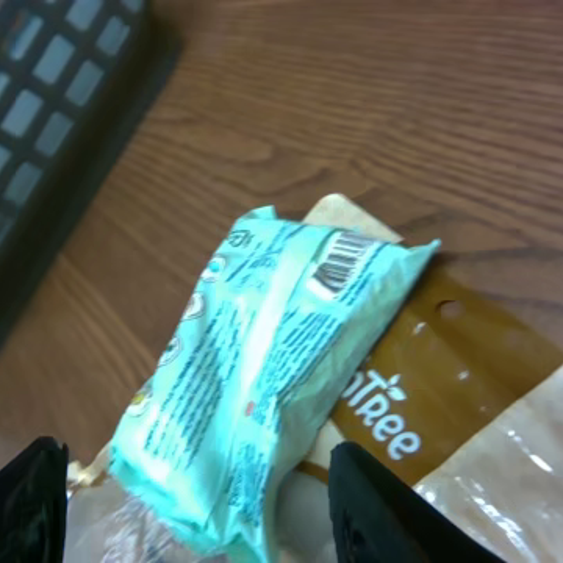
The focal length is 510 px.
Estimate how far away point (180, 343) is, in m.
0.18
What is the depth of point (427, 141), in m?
0.20
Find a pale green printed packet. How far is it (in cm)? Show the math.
Position in the image: (304, 286)
Endpoints: (179, 325), (332, 404)
Size in pixels = √((332 − 179)² + (404 − 325)²) = 172 px
True size ≈ 5.9 cm
Distance from the camera = focal length × true size / size in pixels = 510 × 5.9 / 172 = 17.5 cm
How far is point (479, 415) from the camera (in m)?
0.14
